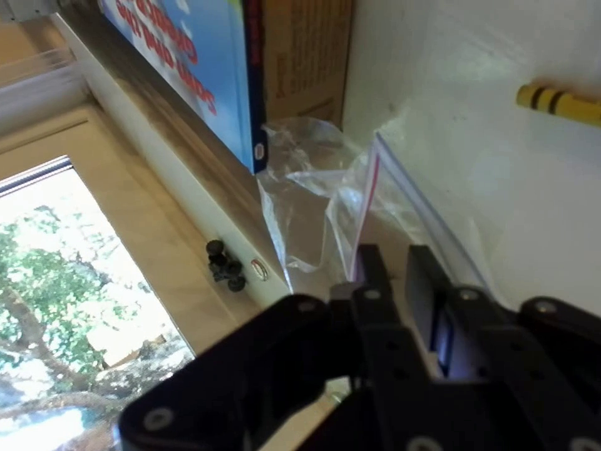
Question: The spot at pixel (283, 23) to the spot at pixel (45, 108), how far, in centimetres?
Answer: Somewhere around 38 centimetres.

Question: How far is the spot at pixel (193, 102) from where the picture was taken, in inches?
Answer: I'd estimate 11 inches.

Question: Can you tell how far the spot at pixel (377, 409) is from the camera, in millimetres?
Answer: Its depth is about 77 millimetres.

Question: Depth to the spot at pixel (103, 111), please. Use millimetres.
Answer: Looks like 489 millimetres.

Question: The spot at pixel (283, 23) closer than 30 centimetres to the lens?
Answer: Yes

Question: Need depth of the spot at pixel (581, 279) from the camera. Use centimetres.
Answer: I'd estimate 19 centimetres.

